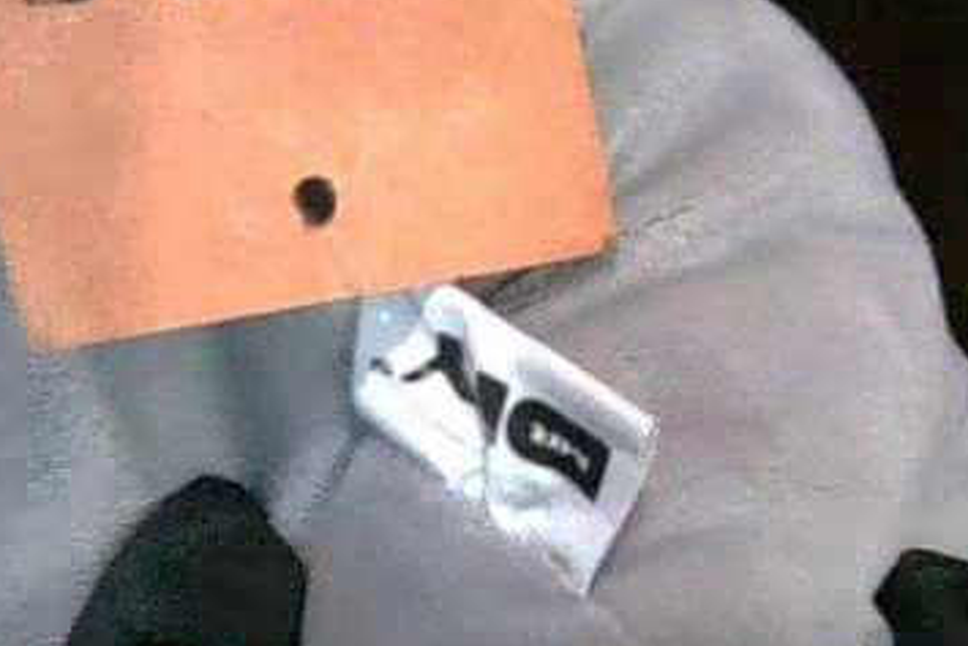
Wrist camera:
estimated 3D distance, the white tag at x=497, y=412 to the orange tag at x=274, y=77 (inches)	1.4
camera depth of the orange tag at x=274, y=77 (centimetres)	8.4
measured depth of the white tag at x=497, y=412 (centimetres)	10.3
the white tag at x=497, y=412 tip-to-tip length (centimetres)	3.0
